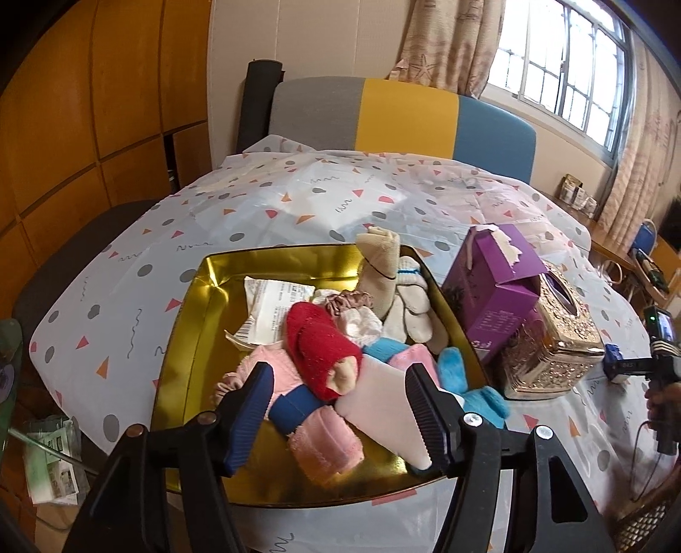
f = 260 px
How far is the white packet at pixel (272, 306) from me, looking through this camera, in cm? Around 26.1cm
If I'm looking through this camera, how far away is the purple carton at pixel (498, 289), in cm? Around 19.5cm
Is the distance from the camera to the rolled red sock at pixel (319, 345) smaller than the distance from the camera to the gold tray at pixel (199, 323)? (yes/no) Yes
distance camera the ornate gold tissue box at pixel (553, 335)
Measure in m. Around 0.184m
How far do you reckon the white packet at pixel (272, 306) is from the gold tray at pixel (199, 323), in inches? Around 4.0in
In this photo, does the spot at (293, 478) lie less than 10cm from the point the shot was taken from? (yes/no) No
